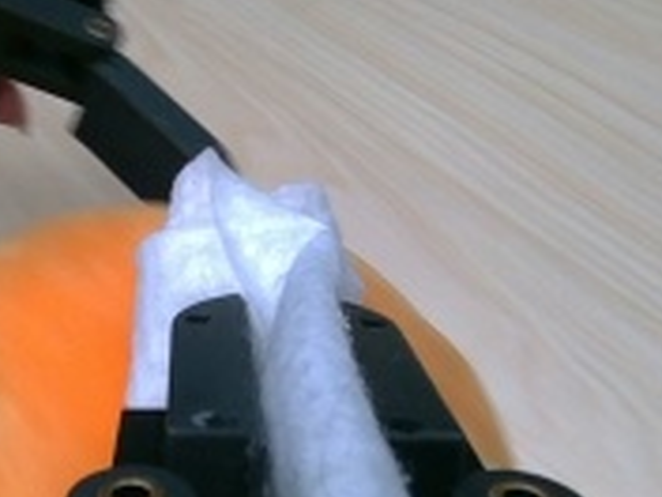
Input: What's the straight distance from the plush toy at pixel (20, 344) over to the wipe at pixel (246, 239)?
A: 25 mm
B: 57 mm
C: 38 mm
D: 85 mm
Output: C: 38 mm
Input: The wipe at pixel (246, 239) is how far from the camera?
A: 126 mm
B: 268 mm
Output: A: 126 mm
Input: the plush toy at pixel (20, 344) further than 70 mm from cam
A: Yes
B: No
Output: A: Yes
